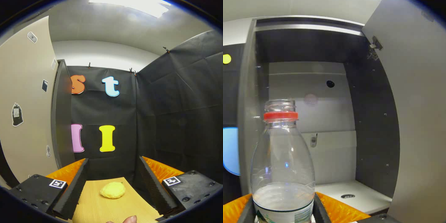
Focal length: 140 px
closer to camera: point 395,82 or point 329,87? Point 395,82
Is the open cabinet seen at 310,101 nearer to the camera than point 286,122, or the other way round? Point 286,122
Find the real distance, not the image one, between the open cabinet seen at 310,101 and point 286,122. About 0.487 meters
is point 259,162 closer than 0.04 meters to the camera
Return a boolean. False
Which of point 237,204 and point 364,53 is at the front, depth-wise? Point 237,204
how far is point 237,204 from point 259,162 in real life About 0.054 meters
